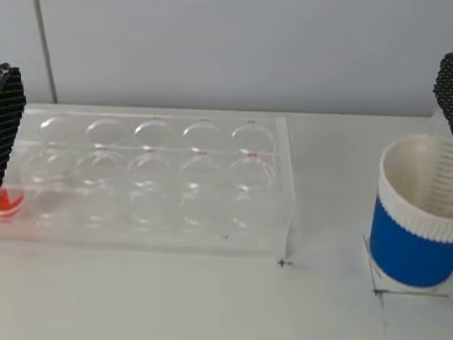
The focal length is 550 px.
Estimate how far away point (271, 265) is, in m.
0.40
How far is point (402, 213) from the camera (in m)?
0.34
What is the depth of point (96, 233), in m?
0.42
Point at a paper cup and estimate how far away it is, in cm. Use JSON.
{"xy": [429, 220], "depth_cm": 32.7}
